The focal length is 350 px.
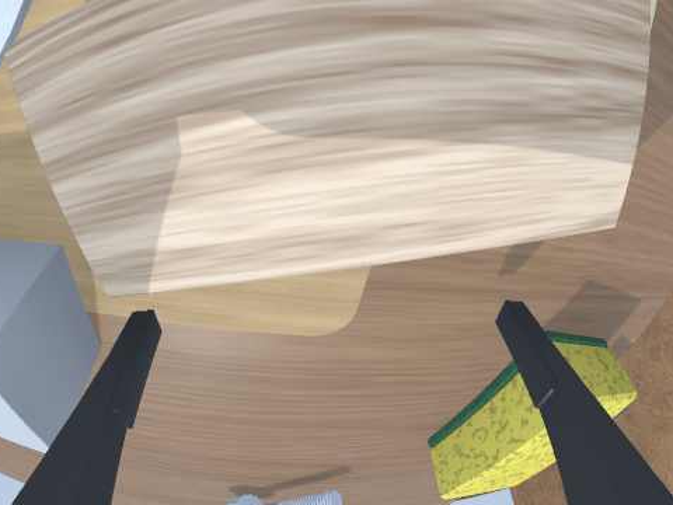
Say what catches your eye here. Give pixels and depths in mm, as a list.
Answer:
- sponge (515, 425): 132 mm
- block (328, 129): 50 mm

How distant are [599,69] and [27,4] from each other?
0.407 ft

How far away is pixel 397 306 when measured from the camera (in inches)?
4.56

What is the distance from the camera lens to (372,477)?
224 mm

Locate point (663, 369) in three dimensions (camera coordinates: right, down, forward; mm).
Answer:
(381, 130, 264)

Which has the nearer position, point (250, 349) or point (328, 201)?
point (328, 201)

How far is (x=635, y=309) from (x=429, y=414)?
0.433 feet

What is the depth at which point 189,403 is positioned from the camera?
141 millimetres

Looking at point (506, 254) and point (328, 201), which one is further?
point (506, 254)

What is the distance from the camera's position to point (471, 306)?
0.121m

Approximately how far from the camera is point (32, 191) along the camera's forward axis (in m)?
0.074

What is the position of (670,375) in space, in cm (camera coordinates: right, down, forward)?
(38.3, 13.4, 25.3)

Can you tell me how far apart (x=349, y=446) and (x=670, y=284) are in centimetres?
21.5

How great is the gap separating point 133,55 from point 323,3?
2.8 centimetres

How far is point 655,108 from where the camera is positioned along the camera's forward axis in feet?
0.266

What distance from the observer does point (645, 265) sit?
126 millimetres

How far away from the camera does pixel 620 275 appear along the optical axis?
126 millimetres
